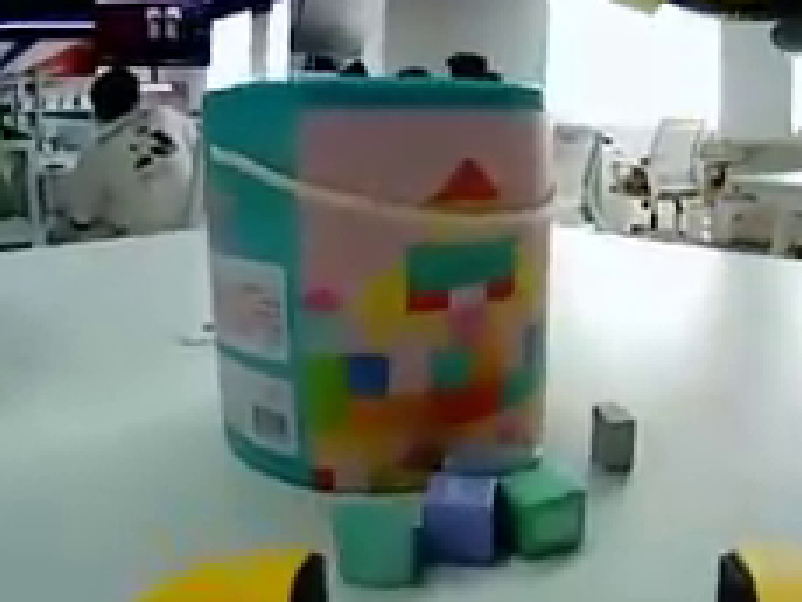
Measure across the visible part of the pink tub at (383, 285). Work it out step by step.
True size ~ 17.4 cm
Opposite edges: (211, 283), (548, 283)
Size in the image = 548 - 211 = 337 px
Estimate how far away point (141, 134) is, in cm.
249.3
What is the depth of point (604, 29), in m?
5.491
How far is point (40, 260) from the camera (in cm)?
89.8
